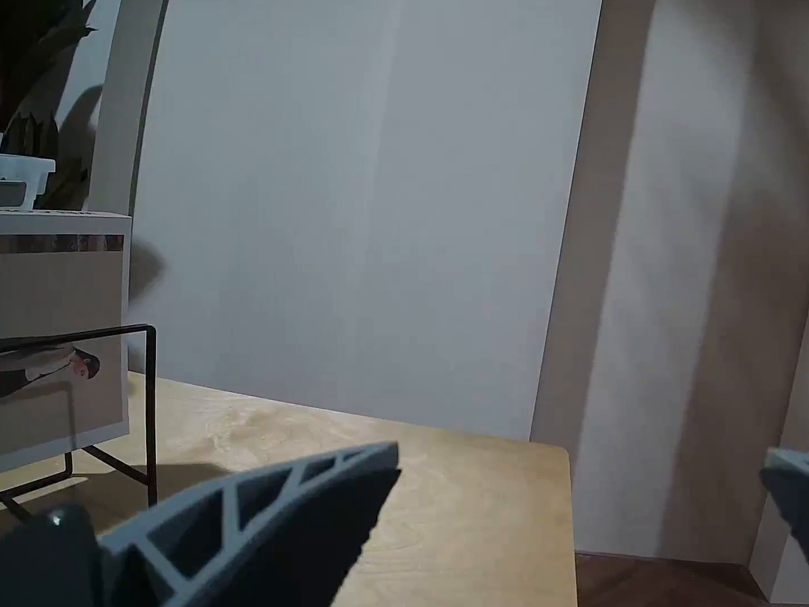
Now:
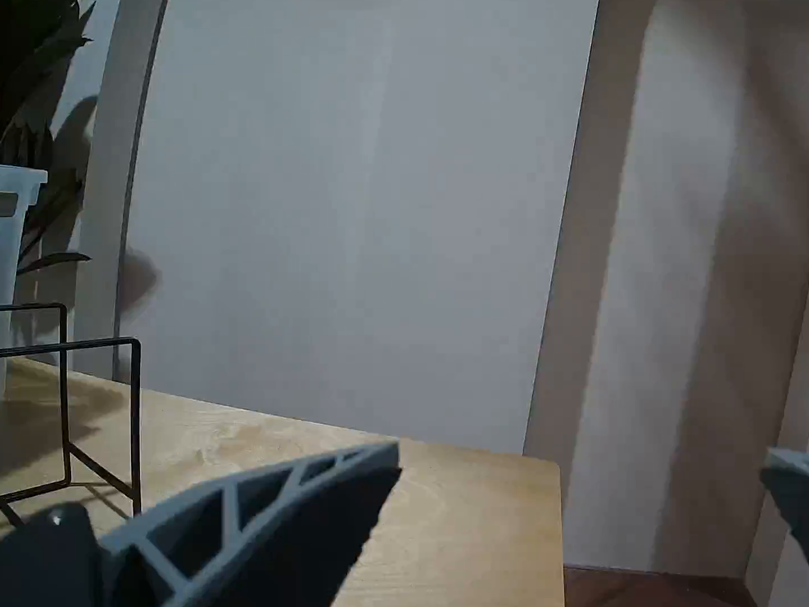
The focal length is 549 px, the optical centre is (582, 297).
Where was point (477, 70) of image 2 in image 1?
[483, 58]
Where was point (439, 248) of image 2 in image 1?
[445, 237]
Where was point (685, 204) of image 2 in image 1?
[691, 191]
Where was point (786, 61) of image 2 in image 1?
[793, 48]
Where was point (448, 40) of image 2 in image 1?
[453, 27]
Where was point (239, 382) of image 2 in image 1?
[247, 370]
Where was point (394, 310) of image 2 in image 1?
[401, 299]
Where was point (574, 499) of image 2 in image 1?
[580, 486]
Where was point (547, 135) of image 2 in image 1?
[553, 122]
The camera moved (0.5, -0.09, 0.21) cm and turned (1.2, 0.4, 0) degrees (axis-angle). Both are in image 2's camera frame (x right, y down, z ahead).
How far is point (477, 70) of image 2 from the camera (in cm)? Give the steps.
Same point in image 1: (483, 58)
Lens distortion: small
Without the rotation = (483, 58) rotated by (-1.2, -0.4, 0) degrees = (480, 71)
Disparity in x = 480 - 477 = 3 px, too small to triangulate
Estimated depth ~ 134.2 cm
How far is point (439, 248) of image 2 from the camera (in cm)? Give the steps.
Same point in image 1: (445, 237)
Lens distortion: small
Without the rotation = (445, 237) rotated by (-1.2, -0.4, 0) degrees = (441, 249)
Disparity in x = 441 - 439 = 2 px, too small to triangulate
Estimated depth ~ 137.7 cm
